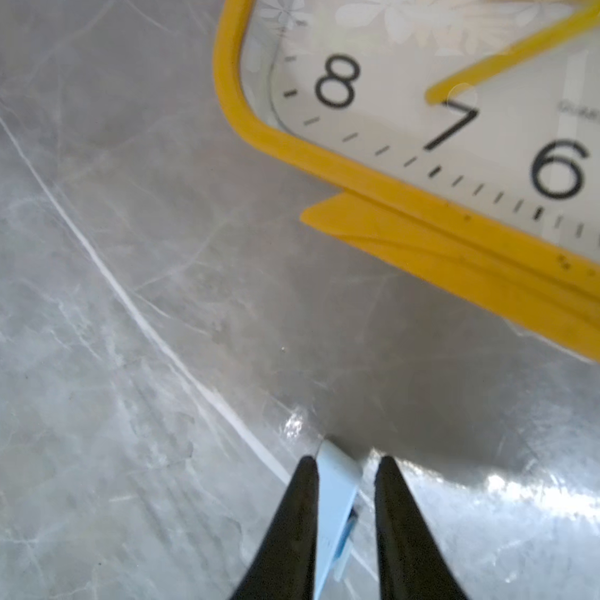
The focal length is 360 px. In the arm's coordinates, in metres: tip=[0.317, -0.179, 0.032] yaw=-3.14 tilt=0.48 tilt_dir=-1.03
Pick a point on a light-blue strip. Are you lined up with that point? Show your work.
Light-blue strip: at (335, 508)
Going straight down, the gripper lands at: (362, 437)
Gap right in the picture: about -0.008 m
Gap up in the picture: about -0.022 m
Picture right, in the arm's axes = (cos(yaw), sin(yaw)) = (cos(-3.14), sin(-3.14)) = (-1.000, -0.002)
Picture up, in the arm's axes = (-sin(yaw), cos(yaw)) = (0.002, -1.000)
Move = gap right * picture right + gap up * picture up = -0.008 * (-1.000, -0.002) + (-0.022) * (0.002, -1.000) = (0.008, 0.022) m
New position = tip + move = (0.317, -0.179) + (0.008, 0.022) = (0.325, -0.157) m
Distance to move = sqrt(0.008^2 + 0.022^2) = 0.023 m
Lined up (within 0.02 m)? 0.023 >= 0.02, so no
